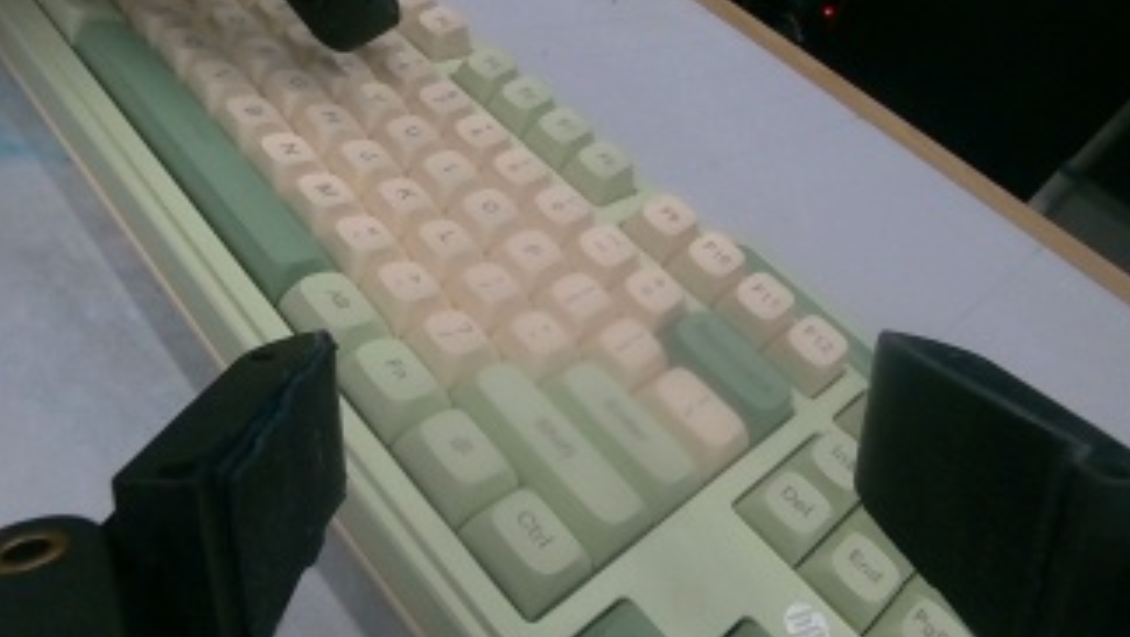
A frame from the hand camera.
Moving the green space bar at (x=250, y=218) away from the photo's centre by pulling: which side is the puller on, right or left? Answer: Left.
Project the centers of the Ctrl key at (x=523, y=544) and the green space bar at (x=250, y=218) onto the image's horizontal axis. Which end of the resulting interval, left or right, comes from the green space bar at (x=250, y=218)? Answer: Left.
